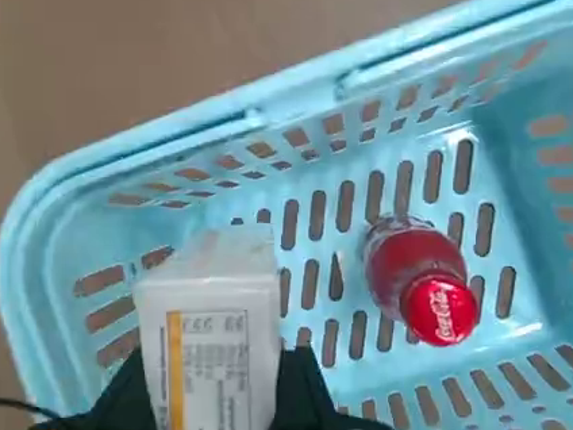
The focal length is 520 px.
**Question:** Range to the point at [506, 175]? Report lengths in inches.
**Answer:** About 14.8 inches.

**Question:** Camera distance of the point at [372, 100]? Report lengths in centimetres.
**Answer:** About 23.3 centimetres.

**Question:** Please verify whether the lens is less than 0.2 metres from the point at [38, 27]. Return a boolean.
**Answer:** false

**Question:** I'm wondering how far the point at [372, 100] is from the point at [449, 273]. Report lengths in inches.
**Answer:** Close to 3.2 inches.

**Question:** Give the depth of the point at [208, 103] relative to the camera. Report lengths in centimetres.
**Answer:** The point at [208, 103] sits about 21.5 centimetres away.

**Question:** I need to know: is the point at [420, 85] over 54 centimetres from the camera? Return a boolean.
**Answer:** false

